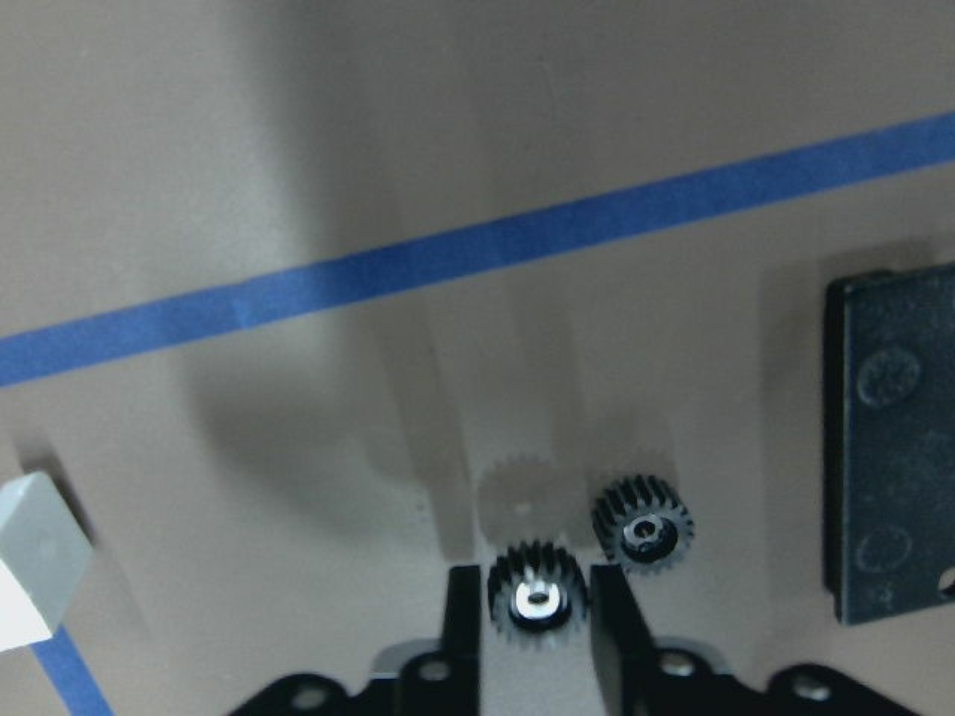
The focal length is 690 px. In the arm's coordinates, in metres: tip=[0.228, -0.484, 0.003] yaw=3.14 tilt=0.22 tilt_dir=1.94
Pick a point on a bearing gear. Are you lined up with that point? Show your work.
Bearing gear: pixel (533, 598)
Going straight down, the gripper lands at: (535, 608)
Offset right in the image ≈ -0.001 m
Offset up in the image ≈ 0.002 m
Image right, in the arm's axes = (cos(yaw), sin(yaw)) = (cos(3.14), sin(3.14)) = (-1.000, 0.002)
Image up, in the arm's axes = (-sin(yaw), cos(yaw)) = (-0.002, -1.000)
Move = offset right × image right + offset up × image up = -0.001 × (-1.000, 0.002) + 0.002 × (-0.002, -1.000) = (0.001, -0.002) m
New position = tip + move = (0.228, -0.484) + (0.001, -0.002) = (0.229, -0.486) m
Length of the move = √(0.001² + (-0.002)²) = 0.002 m
Lined up (within 0.02 m)? 0.002 < 0.02, so yes
